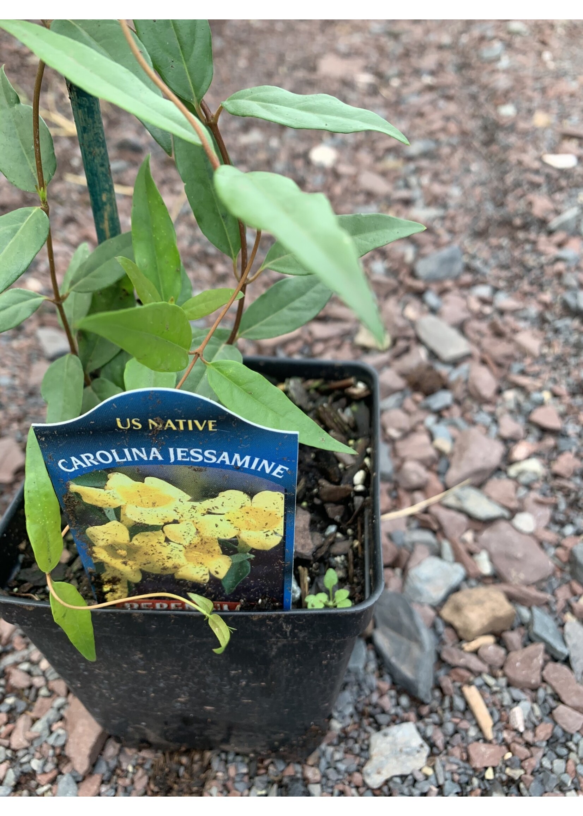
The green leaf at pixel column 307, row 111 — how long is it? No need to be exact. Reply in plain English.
Roughly 5cm at its longest.

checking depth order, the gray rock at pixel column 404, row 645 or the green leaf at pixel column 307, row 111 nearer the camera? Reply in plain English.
the green leaf

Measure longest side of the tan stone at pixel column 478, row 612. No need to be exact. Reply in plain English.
close to 3cm

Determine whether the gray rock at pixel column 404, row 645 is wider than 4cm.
no

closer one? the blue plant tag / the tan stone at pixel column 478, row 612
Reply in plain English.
The blue plant tag, I think.

